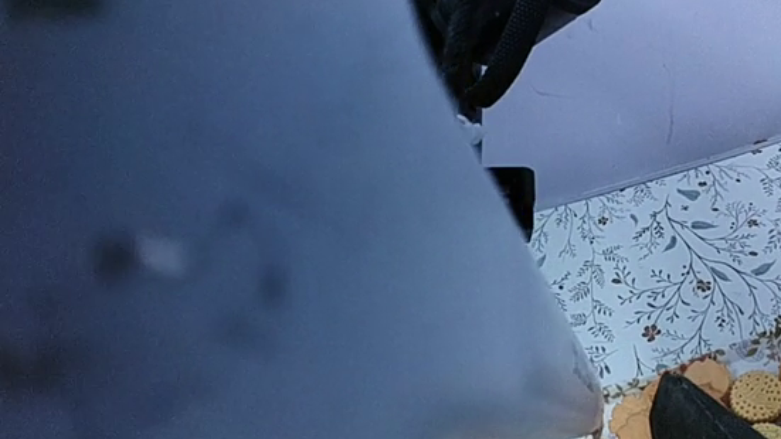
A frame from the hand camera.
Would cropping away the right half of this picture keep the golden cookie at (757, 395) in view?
no

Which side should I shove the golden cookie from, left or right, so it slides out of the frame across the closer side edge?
left

